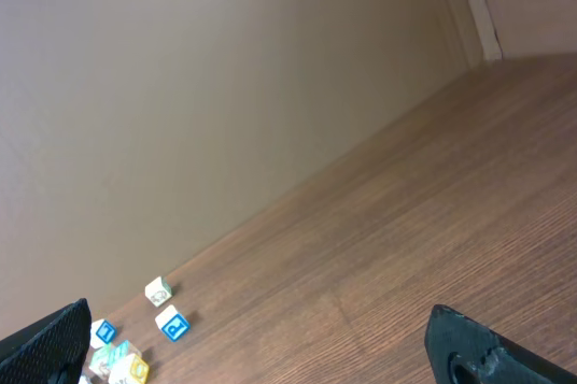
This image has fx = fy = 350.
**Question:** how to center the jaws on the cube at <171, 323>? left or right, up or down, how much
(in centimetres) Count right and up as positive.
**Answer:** -11.4, -27.0

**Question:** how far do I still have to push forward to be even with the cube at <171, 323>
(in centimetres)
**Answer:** 26.8

